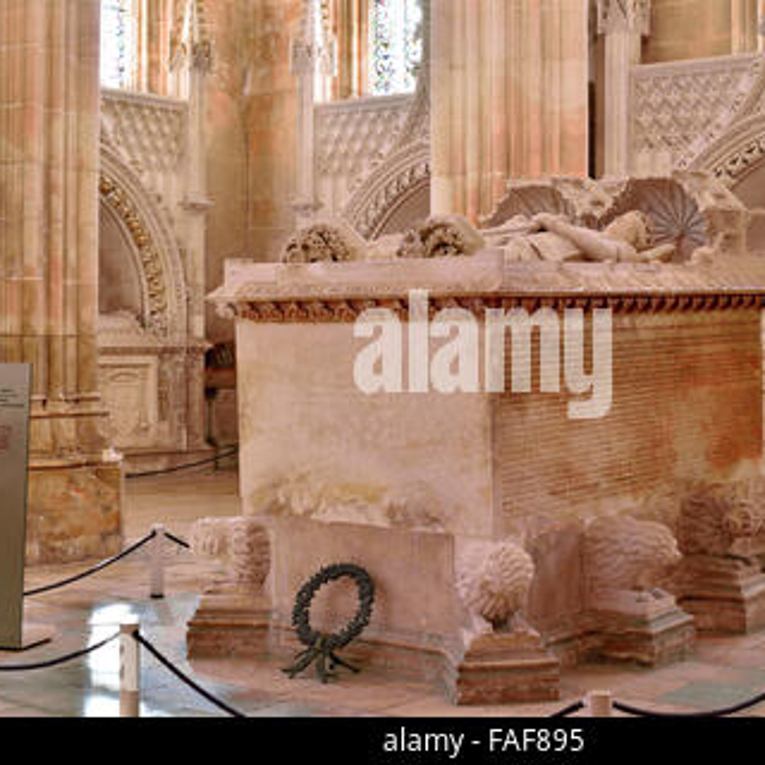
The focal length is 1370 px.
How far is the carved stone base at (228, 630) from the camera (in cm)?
571.5
